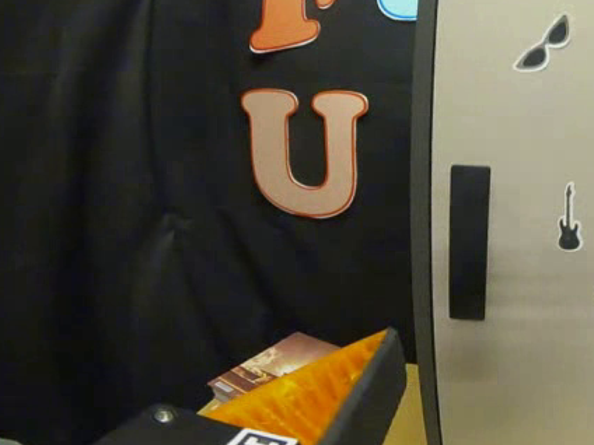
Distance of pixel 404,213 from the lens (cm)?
About 83 centimeters from the camera.
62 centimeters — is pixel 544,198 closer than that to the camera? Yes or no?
Yes
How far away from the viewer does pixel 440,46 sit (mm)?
Looks like 306 millimeters.
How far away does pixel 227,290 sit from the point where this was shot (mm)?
I'd estimate 1086 millimeters.
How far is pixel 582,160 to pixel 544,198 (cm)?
Just about 4 centimeters.
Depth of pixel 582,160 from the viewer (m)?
Pixel 582,160 sits about 0.28 meters away.
